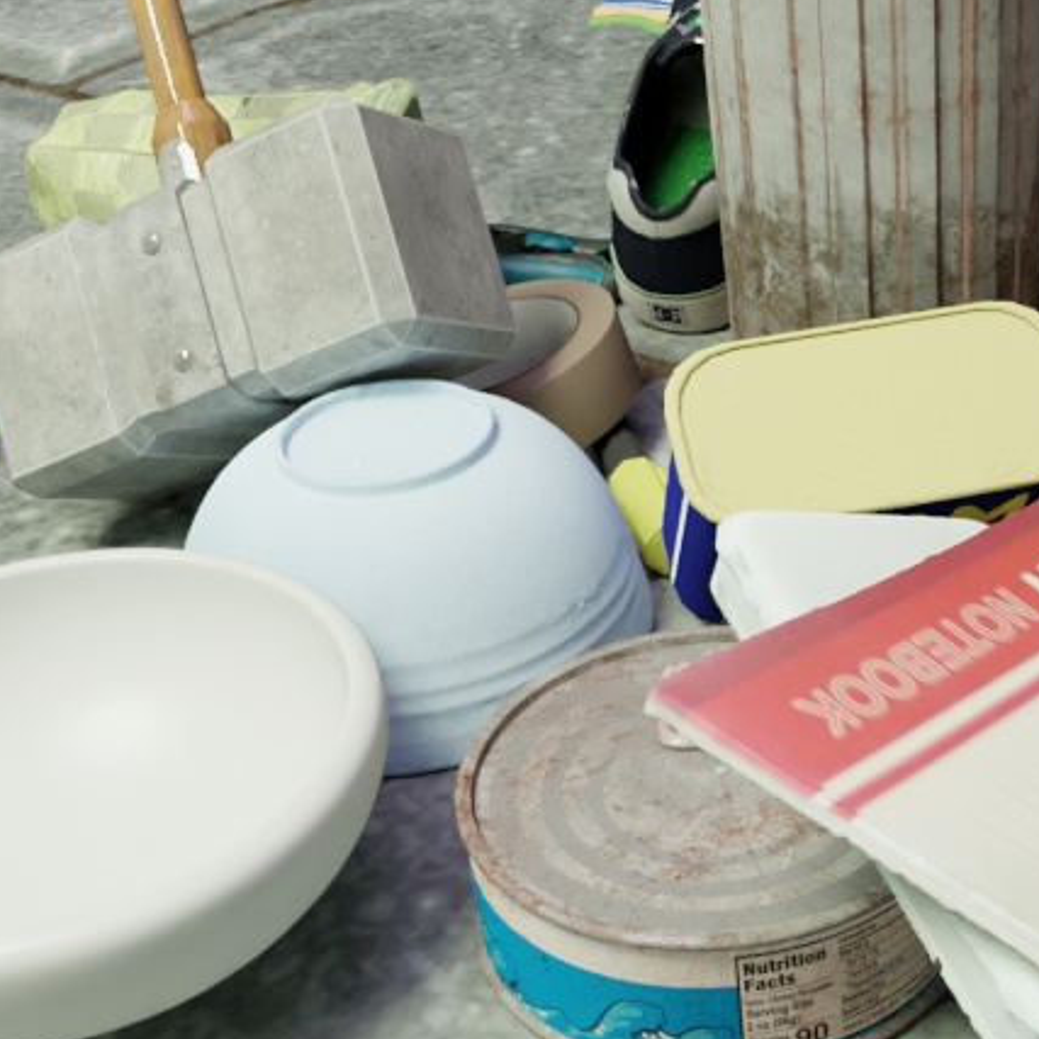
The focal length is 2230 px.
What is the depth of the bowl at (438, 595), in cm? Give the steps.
Edges: (299, 406), (545, 675)
Real span ≈ 11.2 cm
Apparent span = √((545 - 299)² + (675 - 406)²) = 365 px
Depth = focal length × real span / apparent span = 2230 × 11.2 / 365 = 68.4 cm
